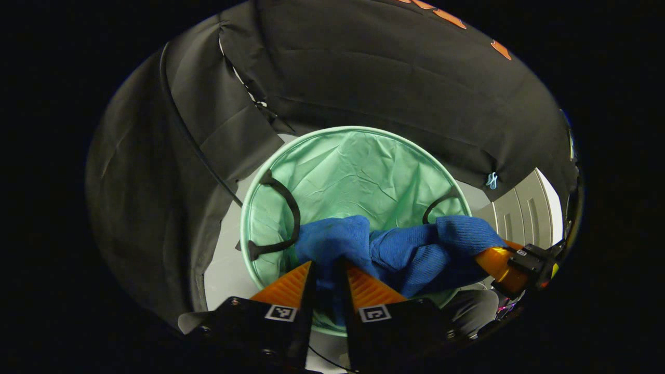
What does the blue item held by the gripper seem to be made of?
Soft knitted or woven fabric
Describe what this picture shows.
A wide-angle view shows grippers with orange fingers and a blue cloth item at a round, light green fabric bin with black handles, with dark fabric hanging around it.
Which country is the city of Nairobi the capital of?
Nairobi is the capital of Kenya.
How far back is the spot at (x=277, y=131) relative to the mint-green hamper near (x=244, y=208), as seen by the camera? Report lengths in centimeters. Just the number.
77.8
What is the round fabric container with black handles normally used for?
It is normally used for holding and carrying laundry.
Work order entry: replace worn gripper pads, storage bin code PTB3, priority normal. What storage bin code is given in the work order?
PTB3
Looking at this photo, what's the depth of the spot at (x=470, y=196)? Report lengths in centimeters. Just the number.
89.5
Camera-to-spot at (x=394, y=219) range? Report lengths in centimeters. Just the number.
46.9
